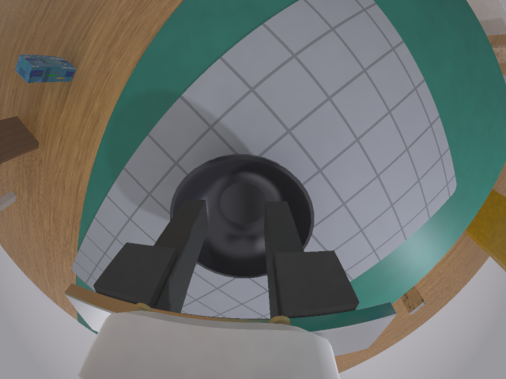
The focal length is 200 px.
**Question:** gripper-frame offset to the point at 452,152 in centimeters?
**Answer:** right: 29.4cm / up: 4.1cm / forward: 8.1cm

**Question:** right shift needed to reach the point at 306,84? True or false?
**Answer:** true

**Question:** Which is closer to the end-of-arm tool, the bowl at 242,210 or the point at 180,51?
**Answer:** the bowl

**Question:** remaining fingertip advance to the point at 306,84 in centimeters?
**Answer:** 7.8cm

